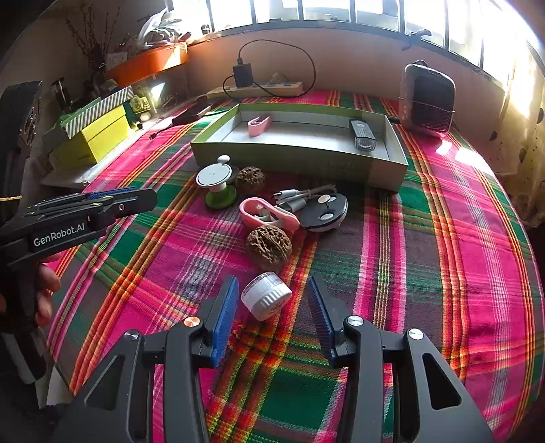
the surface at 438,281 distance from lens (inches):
4.9
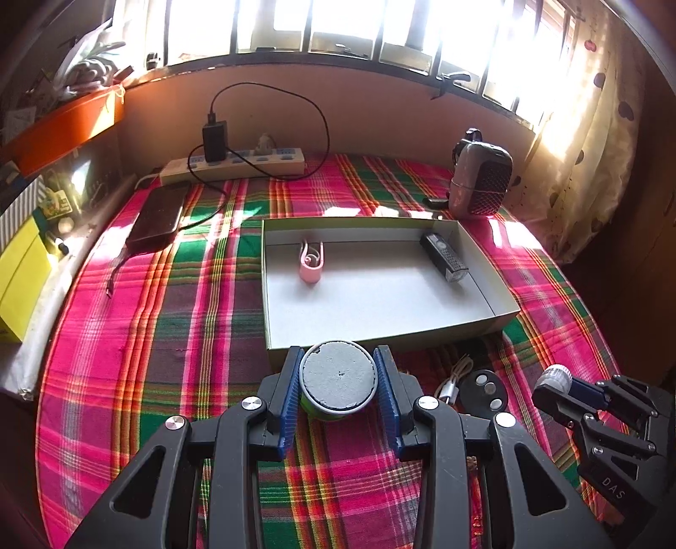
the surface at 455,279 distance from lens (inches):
10.7
